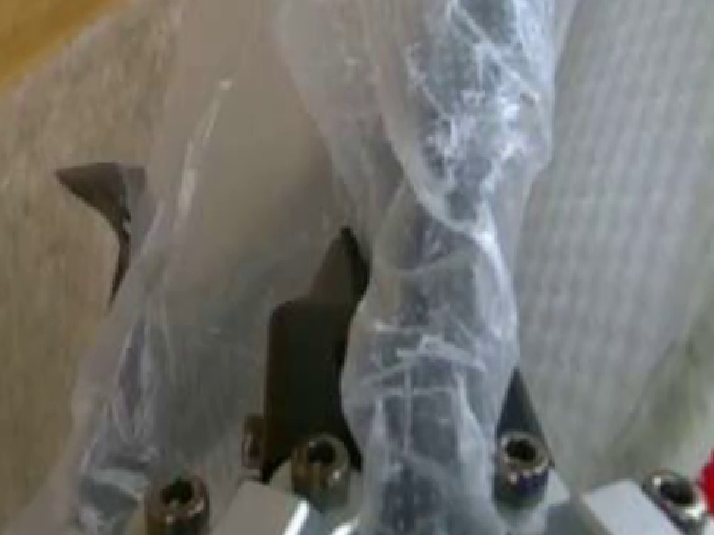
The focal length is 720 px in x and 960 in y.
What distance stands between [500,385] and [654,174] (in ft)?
0.22

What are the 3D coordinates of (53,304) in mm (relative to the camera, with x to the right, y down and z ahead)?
(-182, 17, 417)

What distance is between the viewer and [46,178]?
17.58 inches

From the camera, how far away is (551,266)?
15.7 cm

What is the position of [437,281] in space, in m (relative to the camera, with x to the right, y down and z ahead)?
(0.012, 0.002, 0.114)

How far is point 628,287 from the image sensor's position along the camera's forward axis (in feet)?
0.51

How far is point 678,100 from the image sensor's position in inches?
6.20

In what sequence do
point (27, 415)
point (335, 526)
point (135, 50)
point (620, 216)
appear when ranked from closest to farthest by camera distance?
point (335, 526), point (620, 216), point (27, 415), point (135, 50)

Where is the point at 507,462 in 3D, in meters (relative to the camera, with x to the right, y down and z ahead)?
(0.022, 0.022, 0.109)

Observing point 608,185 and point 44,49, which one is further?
point 44,49

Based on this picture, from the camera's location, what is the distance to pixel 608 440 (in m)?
0.15

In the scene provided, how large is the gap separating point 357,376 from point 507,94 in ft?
0.14

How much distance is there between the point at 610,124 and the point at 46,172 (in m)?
0.39

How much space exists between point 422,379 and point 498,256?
0.02m

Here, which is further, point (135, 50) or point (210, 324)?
point (135, 50)

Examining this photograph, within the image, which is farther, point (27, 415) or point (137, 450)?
point (27, 415)

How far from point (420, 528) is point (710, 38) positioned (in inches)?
4.19

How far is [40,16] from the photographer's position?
44.2cm

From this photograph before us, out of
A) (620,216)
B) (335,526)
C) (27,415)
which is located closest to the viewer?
(335,526)

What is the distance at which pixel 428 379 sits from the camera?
0.361ft

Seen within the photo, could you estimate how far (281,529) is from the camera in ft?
0.29

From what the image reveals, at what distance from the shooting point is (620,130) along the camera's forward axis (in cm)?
15.8

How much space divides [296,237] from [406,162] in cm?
4.7
